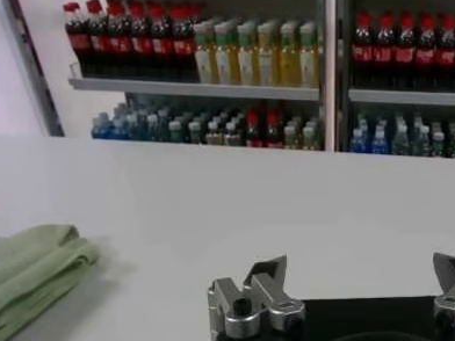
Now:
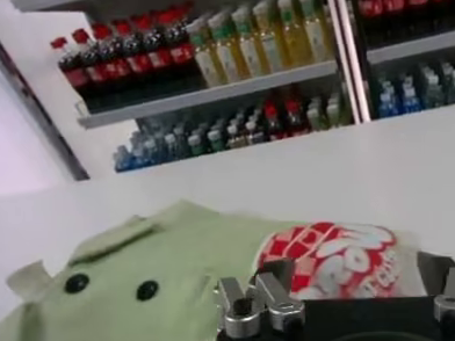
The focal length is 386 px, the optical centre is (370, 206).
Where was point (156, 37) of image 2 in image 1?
[163, 26]
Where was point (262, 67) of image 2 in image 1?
[254, 79]
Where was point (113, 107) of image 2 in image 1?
[106, 76]
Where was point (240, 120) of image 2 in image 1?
[223, 118]
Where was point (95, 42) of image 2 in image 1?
[106, 15]
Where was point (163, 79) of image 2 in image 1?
[160, 64]
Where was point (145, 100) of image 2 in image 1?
[139, 78]
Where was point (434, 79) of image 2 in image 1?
[403, 128]
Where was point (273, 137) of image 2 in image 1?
[248, 142]
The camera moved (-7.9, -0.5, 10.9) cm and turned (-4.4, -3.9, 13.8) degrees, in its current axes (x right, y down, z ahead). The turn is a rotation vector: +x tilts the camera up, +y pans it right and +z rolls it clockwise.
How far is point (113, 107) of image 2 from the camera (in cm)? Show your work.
Same point in image 1: (106, 76)
Lens distortion: small
With the camera's turn undone = (106, 76) rotated by (4.4, 3.9, -13.8) degrees = (112, 112)
Parallax in y = 112 - 107 = 5 px, too small to triangulate
Estimated depth ~ 127.2 cm
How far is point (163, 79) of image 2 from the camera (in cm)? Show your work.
Same point in image 1: (160, 64)
Lens distortion: small
With the camera's turn undone = (160, 64) rotated by (4.4, 3.9, -13.8) degrees = (157, 87)
Parallax in y = 87 - 79 = 8 px, too small to triangulate
Estimated depth ~ 125.1 cm
